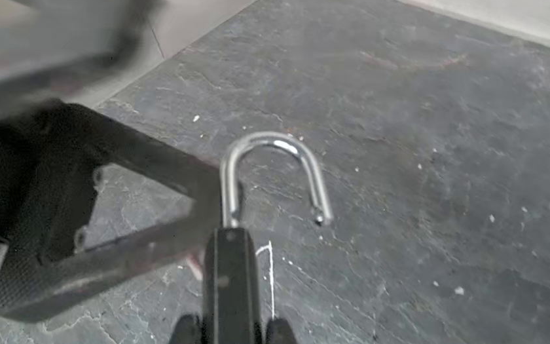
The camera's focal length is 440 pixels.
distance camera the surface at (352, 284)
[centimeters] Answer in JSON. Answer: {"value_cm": 38.5}
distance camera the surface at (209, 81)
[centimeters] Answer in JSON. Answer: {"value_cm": 59.4}
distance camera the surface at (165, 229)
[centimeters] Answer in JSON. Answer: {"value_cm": 13.1}
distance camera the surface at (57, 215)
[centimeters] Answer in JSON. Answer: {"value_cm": 14.0}
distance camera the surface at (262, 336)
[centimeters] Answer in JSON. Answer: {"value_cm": 9.0}
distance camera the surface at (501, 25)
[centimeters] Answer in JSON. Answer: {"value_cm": 56.4}
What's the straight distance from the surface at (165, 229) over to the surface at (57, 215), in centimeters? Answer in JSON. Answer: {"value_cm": 3.9}
